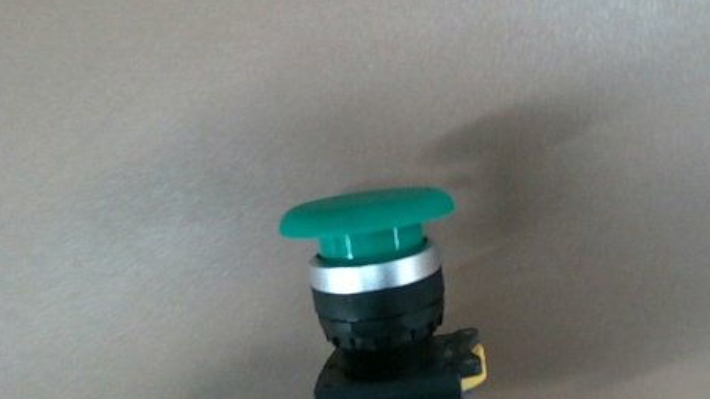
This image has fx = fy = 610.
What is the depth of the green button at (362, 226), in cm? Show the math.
Real span ≈ 3.3 cm
Edges: (284, 235), (429, 220)
Apparent span = sqrt((429 - 284)^2 + (235 - 220)^2) = 146 px
Distance from the camera = focal length * real span / apparent span = 610 * 3.3 / 146 = 13.8 cm
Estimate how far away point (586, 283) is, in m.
0.17
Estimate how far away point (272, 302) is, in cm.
18.7
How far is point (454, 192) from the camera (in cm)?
17.0
